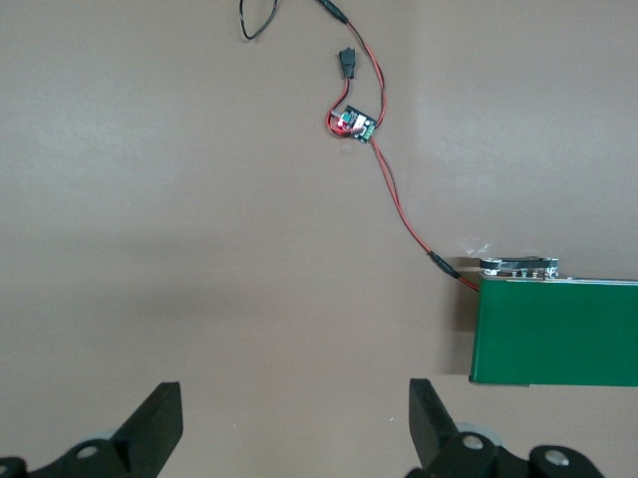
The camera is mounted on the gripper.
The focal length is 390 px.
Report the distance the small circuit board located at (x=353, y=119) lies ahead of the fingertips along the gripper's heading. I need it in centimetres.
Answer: 39.5 centimetres
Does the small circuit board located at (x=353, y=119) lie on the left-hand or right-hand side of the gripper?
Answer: Right
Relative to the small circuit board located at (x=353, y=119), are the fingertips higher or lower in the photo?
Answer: Lower
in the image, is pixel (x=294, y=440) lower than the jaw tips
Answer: Yes
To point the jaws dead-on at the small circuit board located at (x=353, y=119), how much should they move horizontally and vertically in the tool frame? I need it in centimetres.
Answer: Right: 5.3 centimetres; up: 20.1 centimetres
